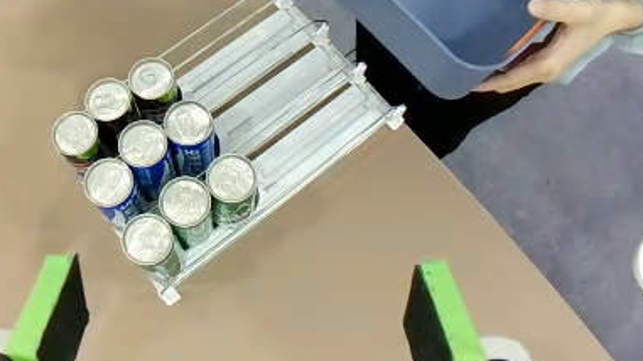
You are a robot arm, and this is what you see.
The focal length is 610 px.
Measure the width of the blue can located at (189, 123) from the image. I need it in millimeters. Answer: 44 mm wide.
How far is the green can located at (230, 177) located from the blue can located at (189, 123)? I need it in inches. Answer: Roughly 2.9 in in a straight line.
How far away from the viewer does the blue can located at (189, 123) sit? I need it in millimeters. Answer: Roughly 631 mm.
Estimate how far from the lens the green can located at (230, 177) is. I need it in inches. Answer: Approximately 23.9 in.
